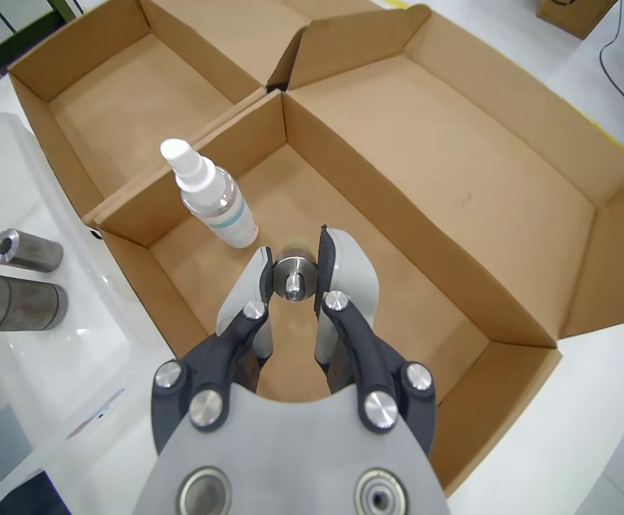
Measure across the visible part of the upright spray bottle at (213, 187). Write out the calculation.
Actual size ≈ 3.7 cm
Opposite edges: (187, 208), (230, 174)
Apparent size = sqrt((230 - 187)^2 + (208 - 174)^2) = 55 px
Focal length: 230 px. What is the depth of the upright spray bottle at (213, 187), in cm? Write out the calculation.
Depth = focal length * actual size / apparent size = 230 * 3.7 / 55 = 15.5 cm
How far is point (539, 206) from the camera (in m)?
0.208
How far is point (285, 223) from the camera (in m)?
0.255
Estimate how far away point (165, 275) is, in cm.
24.0
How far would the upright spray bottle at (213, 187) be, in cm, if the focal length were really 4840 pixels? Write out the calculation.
Depth = focal length * actual size / apparent size = 4840 * 3.7 / 55 = 325.6 cm
